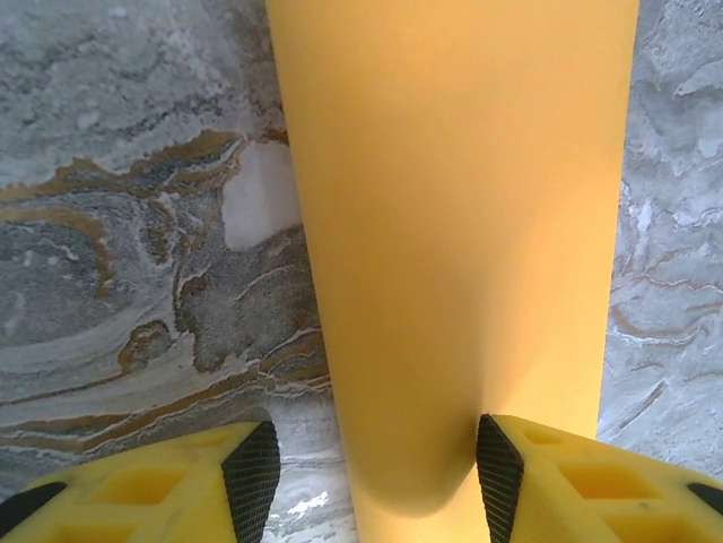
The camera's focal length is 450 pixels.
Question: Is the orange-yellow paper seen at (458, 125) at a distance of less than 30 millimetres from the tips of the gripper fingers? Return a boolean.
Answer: false

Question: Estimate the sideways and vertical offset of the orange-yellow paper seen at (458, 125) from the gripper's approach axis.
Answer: right: 15 millimetres, up: 61 millimetres

